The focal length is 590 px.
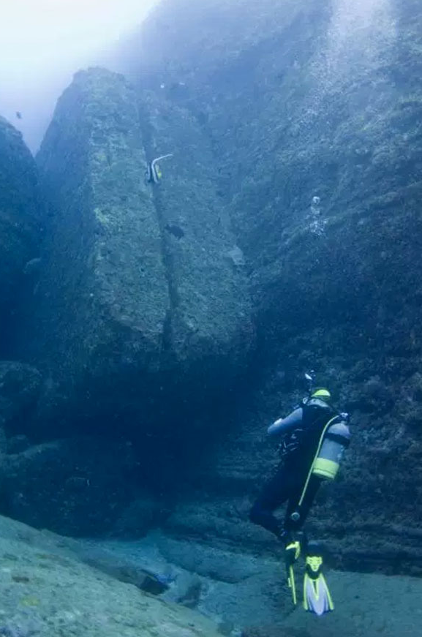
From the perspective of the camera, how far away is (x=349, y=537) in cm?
629

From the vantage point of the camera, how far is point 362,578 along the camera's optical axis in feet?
19.2

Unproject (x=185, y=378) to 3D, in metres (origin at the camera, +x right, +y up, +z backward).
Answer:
(-0.34, -0.81, -8.05)

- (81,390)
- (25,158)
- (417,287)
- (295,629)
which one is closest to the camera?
(295,629)

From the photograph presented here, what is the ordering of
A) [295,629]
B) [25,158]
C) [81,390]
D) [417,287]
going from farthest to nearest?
[25,158] → [81,390] → [417,287] → [295,629]

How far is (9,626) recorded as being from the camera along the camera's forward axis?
11.2ft

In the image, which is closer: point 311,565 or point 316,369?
point 311,565

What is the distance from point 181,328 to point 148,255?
1218 millimetres

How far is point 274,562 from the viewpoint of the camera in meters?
6.84

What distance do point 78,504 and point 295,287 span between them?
425 centimetres

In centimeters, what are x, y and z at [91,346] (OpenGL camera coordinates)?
(-154, -35, -768)

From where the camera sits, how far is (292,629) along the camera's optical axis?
16.7 ft

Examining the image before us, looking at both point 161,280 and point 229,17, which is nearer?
point 161,280

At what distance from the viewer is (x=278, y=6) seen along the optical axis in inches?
471

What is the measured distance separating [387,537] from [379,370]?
183cm

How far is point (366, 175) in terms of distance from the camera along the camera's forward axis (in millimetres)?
7686

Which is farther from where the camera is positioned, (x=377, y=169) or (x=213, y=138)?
(x=213, y=138)

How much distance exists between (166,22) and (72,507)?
37.8 ft

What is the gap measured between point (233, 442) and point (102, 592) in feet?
13.6

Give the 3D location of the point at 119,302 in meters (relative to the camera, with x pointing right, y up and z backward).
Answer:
(-1.17, 0.21, -7.66)

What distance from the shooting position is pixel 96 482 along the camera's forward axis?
8436 millimetres

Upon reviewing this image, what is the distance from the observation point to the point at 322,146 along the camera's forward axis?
873cm

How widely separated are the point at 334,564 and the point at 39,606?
356 centimetres
